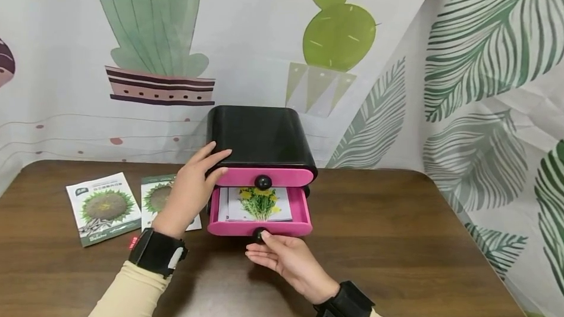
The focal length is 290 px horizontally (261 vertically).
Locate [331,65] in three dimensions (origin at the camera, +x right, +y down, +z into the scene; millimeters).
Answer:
(88, -188, 547)

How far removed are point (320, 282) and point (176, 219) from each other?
0.723 ft

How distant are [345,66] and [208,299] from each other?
51.7 centimetres

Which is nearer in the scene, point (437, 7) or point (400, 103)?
point (437, 7)

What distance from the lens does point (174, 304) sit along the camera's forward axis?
0.437m

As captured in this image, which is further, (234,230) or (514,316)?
(514,316)

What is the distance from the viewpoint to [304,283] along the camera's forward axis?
1.293ft

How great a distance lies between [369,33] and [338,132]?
0.756 feet

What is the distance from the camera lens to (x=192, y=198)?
0.391 metres

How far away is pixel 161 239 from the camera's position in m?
0.348

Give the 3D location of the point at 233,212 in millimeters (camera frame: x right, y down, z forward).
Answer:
(-89, 109, 510)

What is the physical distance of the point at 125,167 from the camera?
65.2 cm

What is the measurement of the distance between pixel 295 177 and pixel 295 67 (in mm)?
229

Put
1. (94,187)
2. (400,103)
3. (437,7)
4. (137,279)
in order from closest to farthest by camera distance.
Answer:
1. (137,279)
2. (437,7)
3. (94,187)
4. (400,103)

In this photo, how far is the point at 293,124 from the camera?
0.564m

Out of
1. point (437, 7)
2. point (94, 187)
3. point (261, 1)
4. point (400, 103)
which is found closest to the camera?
point (261, 1)

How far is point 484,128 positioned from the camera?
0.591 metres

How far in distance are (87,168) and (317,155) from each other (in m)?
0.550

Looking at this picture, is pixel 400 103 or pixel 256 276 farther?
pixel 400 103

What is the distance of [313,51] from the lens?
52.3 cm

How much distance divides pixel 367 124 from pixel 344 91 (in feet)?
0.377

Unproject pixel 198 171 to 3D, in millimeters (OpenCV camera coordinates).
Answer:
(-125, 22, 416)

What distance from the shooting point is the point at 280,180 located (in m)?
0.487
